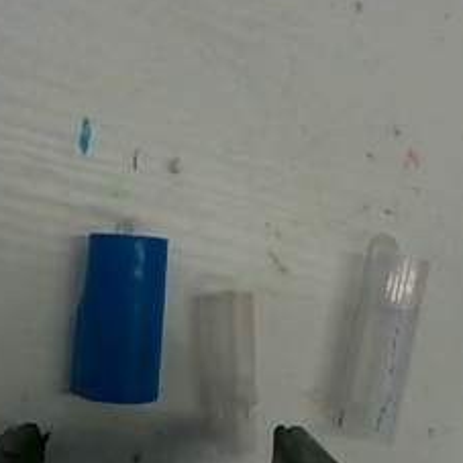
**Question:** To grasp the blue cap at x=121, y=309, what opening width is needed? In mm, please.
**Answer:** 15 millimeters

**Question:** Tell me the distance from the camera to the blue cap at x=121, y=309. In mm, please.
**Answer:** 145 millimeters

